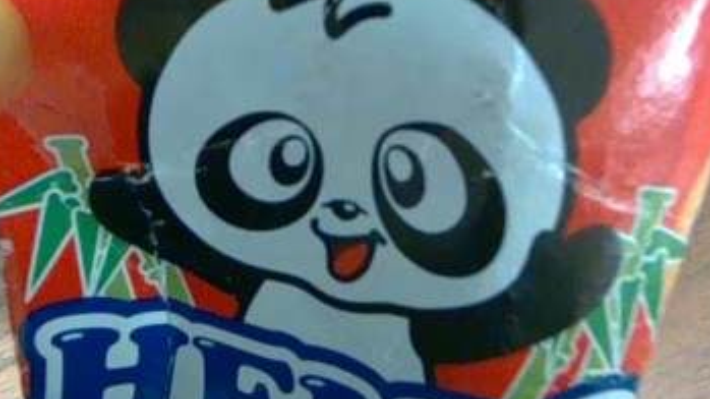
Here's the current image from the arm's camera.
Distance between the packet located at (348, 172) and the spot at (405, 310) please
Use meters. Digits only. 0.014
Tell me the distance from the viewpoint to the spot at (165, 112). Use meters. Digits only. 0.062
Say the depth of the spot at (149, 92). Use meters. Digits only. 0.062
